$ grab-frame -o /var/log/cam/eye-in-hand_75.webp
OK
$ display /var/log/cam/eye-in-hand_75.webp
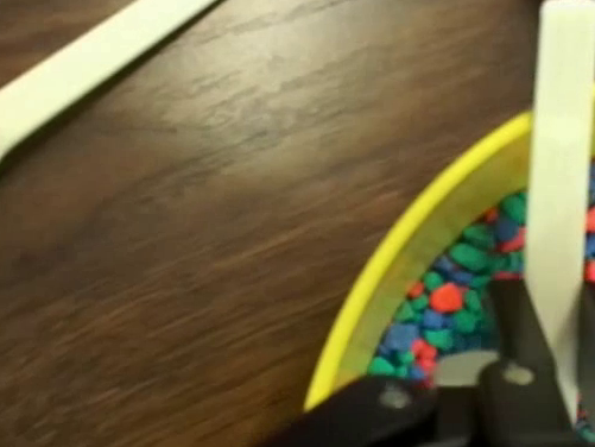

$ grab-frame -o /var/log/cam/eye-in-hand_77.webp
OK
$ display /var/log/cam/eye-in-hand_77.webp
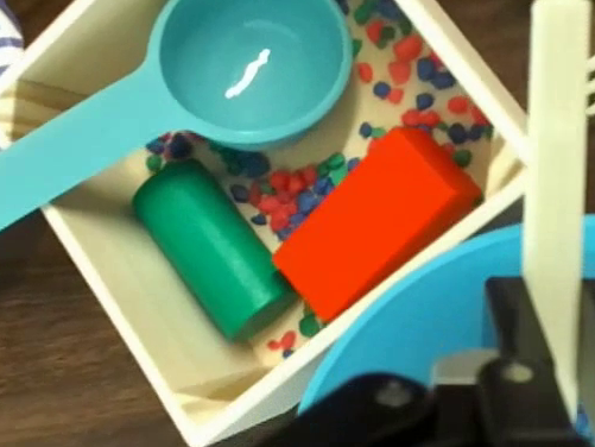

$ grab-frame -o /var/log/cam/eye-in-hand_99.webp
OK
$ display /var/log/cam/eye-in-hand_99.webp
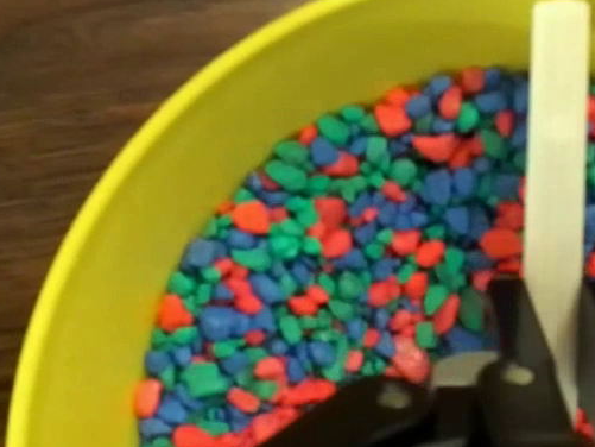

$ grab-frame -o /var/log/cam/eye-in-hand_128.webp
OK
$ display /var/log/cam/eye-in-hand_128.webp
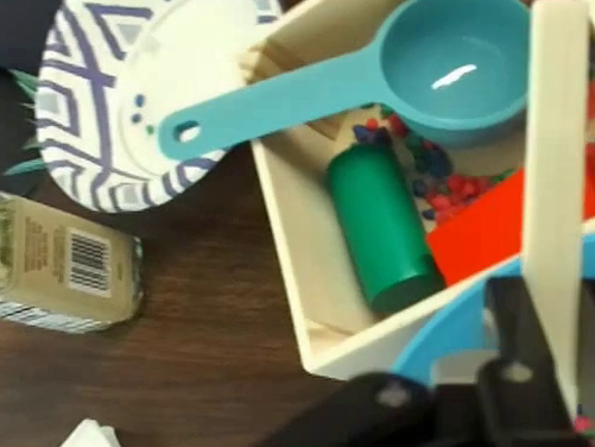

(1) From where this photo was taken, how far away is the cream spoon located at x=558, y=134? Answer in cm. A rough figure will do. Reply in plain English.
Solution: Maybe 16cm.
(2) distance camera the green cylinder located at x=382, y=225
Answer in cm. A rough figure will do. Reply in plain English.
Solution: Estimated at 32cm.
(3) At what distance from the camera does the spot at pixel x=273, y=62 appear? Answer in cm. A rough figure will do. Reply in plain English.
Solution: That's 34cm.
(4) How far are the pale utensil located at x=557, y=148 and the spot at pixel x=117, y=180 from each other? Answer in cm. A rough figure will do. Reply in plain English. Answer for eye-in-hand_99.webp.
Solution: Approximately 8cm.
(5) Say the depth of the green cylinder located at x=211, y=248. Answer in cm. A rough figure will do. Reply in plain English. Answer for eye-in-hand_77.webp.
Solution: I'd estimate 29cm.
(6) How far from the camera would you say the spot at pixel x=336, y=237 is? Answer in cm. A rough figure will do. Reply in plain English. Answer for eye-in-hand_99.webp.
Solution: It's 18cm away.
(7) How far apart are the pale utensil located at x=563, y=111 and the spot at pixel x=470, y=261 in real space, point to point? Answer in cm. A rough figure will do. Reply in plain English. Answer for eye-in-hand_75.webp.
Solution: Looks like 5cm.
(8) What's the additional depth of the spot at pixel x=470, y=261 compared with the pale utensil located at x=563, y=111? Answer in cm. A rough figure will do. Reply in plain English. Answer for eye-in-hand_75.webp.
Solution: The gap is 4cm.
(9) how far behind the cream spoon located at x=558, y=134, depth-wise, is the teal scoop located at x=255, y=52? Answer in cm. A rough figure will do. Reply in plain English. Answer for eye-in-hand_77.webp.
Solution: Approximately 13cm.
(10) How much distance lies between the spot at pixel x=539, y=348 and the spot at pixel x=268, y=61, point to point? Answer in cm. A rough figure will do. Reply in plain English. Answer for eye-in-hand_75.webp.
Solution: approx 11cm
